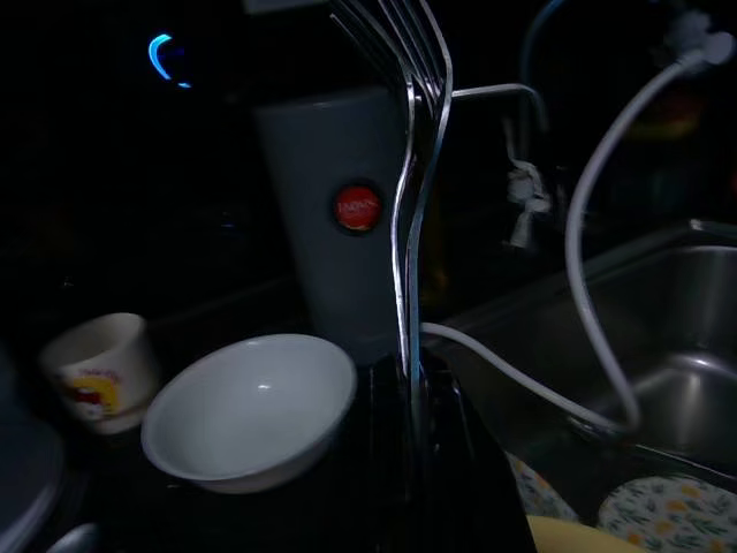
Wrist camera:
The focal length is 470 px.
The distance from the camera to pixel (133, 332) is 40.2 centimetres.
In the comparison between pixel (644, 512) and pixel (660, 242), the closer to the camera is pixel (644, 512).
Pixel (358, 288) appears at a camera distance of 39.8 centimetres.
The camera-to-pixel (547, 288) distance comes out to 52.3 centimetres.
